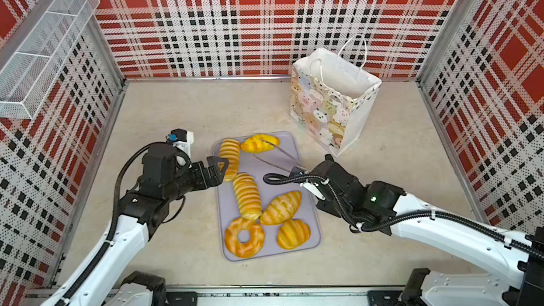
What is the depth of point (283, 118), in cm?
111.5
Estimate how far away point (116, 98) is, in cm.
124.3
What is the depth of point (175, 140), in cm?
72.6
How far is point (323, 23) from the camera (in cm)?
110.6
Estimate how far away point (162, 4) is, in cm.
102.5
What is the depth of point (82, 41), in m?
1.04
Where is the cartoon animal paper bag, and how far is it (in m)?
(331, 93), 0.848 m
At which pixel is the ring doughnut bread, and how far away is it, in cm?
(255, 231), 84.6 cm
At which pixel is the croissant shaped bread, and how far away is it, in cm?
(283, 208), 86.4 cm
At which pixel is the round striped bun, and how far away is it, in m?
(293, 233), 0.821 m
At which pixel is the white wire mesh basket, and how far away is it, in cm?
(19, 89), 69.4 cm
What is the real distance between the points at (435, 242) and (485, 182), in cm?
58.8
